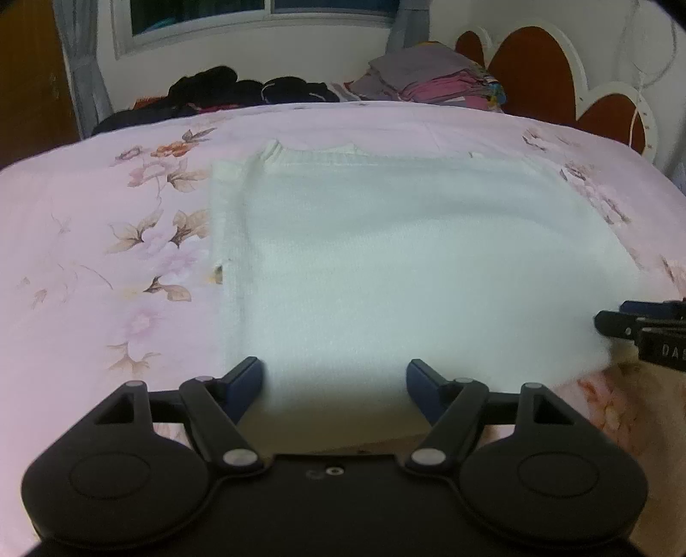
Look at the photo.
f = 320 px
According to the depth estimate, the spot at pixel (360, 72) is 158.7 cm from the camera.
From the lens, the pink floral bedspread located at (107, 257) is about 20.0 cm away.
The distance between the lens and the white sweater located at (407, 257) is 21.1 cm.
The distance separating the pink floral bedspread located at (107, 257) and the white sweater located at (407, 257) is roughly 22.5 cm.
